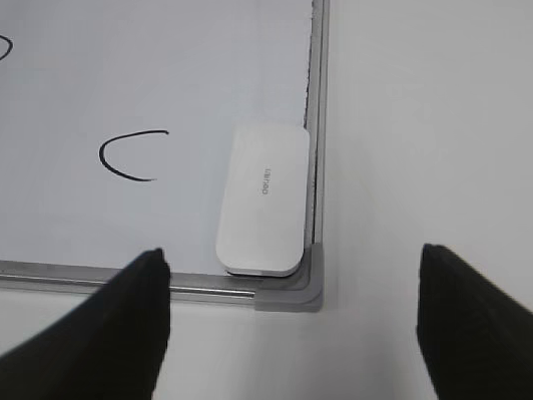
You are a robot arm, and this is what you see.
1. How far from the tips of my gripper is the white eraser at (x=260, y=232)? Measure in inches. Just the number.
9.2
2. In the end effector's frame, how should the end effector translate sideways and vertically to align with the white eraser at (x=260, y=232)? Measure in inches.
left 0.8, then down 4.3
